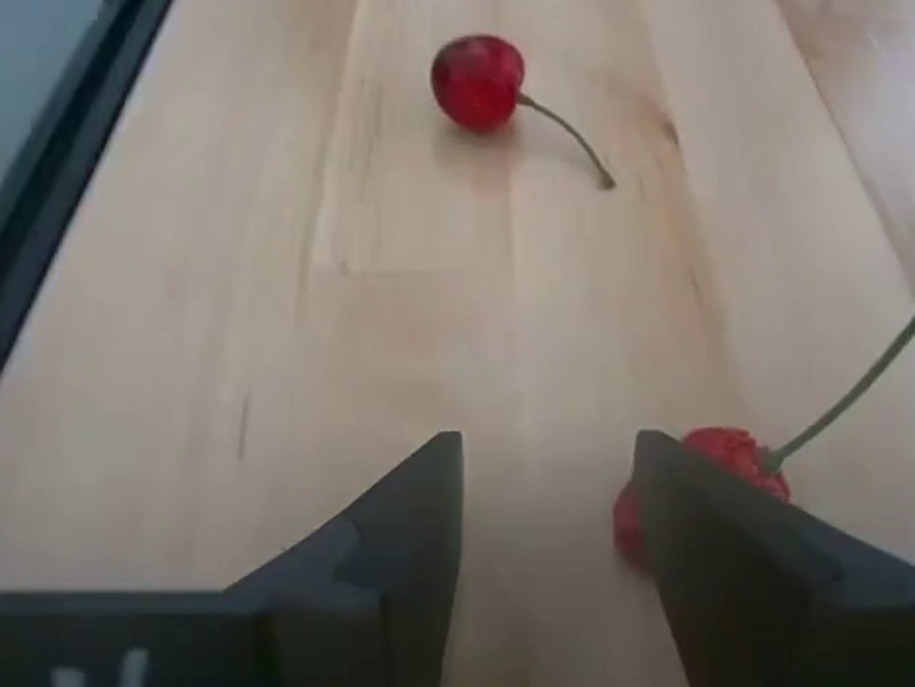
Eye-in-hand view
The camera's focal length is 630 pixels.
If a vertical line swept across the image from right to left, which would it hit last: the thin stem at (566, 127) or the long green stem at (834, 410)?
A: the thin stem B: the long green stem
A
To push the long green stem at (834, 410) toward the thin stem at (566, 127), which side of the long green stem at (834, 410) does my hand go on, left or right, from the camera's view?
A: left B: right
B
